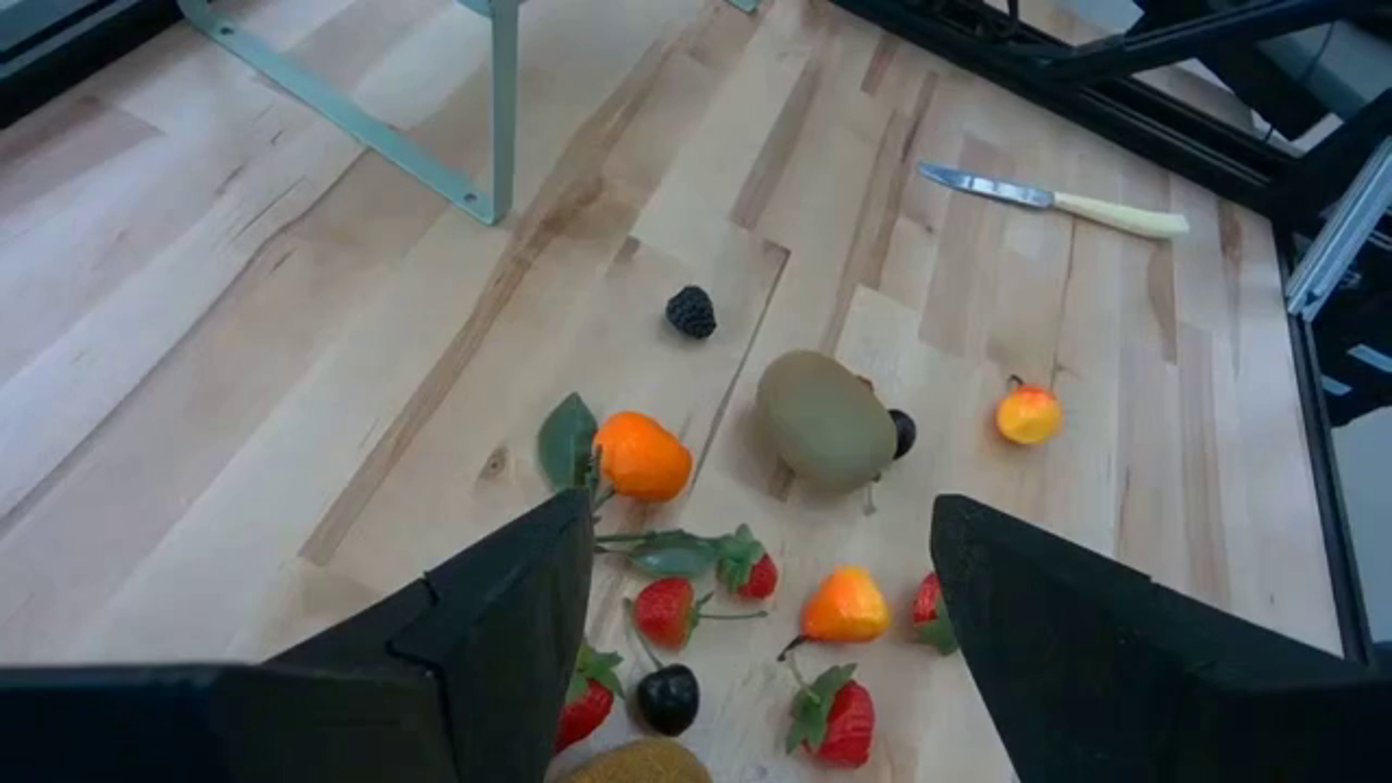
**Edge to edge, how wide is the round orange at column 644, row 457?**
41 mm

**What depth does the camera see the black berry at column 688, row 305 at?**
356 mm

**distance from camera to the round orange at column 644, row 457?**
285 mm

